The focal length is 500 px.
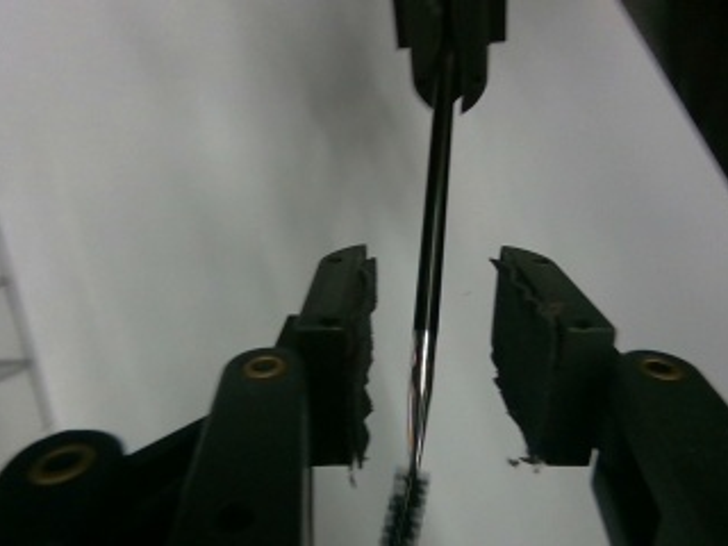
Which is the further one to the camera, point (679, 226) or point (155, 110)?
point (155, 110)

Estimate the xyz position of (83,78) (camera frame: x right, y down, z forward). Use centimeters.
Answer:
(-14.4, -10.0, 26.0)

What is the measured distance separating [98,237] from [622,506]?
245 mm

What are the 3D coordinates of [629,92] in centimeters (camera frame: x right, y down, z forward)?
(12.5, -8.6, 22.7)

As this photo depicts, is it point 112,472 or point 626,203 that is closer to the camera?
point 112,472

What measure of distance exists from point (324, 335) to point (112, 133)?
0.225 m

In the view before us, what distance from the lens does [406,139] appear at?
0.768 feet

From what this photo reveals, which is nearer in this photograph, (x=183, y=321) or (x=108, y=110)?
(x=183, y=321)

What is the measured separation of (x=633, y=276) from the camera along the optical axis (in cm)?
21.1

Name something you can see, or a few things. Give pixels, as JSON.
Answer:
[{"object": "thin rod", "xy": [431, 228]}]

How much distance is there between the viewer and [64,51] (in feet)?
0.865

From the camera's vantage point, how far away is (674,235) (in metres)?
0.212

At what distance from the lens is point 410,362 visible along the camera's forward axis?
0.707ft

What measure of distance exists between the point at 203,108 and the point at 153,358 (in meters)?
0.124

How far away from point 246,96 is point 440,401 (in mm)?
173

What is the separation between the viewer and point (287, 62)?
24.8 centimetres

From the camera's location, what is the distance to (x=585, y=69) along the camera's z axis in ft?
0.758

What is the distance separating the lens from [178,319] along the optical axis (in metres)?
0.231
